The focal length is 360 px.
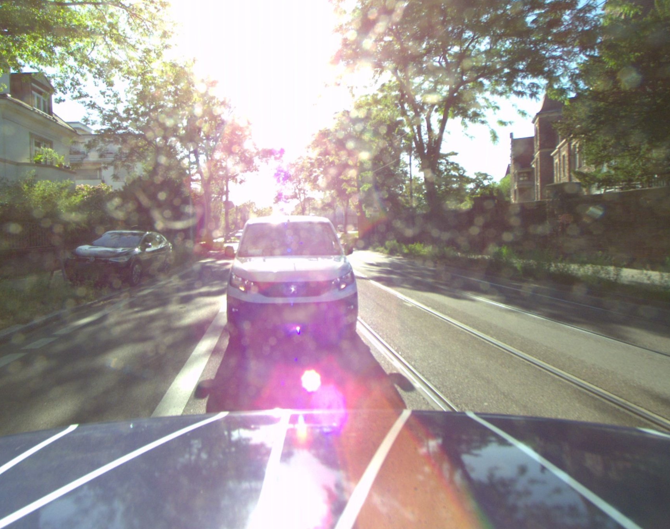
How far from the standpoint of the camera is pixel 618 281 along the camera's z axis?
33.3ft

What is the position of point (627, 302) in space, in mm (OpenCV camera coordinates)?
(5578, 678, 7871)

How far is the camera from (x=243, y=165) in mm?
36704

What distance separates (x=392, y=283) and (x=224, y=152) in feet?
97.1

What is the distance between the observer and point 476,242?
1901 cm

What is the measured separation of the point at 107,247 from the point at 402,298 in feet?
27.9

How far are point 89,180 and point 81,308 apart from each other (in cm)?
3475

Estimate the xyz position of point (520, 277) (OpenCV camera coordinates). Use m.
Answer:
(5.00, 0.31, 10.71)

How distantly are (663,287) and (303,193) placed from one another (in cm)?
6697

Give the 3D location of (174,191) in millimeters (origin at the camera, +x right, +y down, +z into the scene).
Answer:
(-13774, -6164, 28279)

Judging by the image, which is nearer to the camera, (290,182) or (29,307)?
(29,307)

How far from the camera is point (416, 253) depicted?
17644 millimetres

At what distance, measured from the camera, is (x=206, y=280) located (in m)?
11.5

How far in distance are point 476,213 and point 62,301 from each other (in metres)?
17.7

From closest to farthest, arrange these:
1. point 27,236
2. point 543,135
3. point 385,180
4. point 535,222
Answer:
point 27,236 → point 535,222 → point 385,180 → point 543,135

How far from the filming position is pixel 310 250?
662cm

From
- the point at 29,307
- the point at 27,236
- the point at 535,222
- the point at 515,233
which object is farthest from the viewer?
the point at 515,233

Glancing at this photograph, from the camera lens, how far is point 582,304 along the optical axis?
8360mm

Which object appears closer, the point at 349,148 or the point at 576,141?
the point at 576,141

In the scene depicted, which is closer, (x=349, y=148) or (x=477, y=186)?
(x=349, y=148)

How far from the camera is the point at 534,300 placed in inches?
347

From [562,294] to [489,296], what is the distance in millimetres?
1646

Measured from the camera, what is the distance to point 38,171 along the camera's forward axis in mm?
16551
